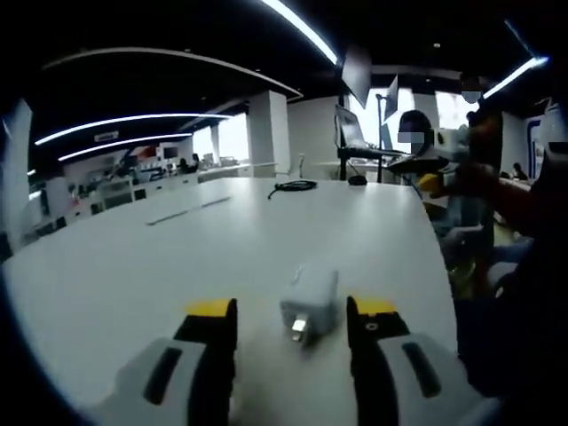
the point at (202,118) z-depth:
5.68 meters
depth of the point at (207,185):
1.00 meters
the point at (391,217)–the charger adapter near (310,297) distance:
0.30 meters
